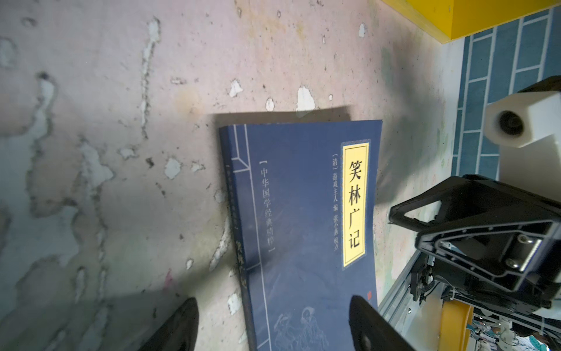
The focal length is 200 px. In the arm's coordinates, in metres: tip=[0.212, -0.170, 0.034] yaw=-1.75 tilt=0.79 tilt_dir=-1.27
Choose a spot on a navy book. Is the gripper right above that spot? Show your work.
Navy book: pixel (301, 170)
Going straight down, the gripper lands at: (253, 292)
Gap right in the picture ~ 0.034 m
Gap up in the picture ~ 0.059 m
Picture right, in the arm's axes = (cos(yaw), sin(yaw)) = (cos(-1.75), sin(-1.75)) = (-0.178, -0.984)
Picture up, in the arm's axes = (-sin(yaw), cos(yaw)) = (0.984, -0.178)
Move = gap right * picture right + gap up * picture up = 0.034 * (-0.178, -0.984) + 0.059 * (0.984, -0.178) = (0.052, -0.044) m
Target = tip + move = (0.212, -0.170) + (0.052, -0.044) = (0.264, -0.214) m
Length of the move = sqrt(0.052**2 + (-0.044)**2) = 0.068 m
Lined up (within 0.02 m)? 0.068 >= 0.02, so no
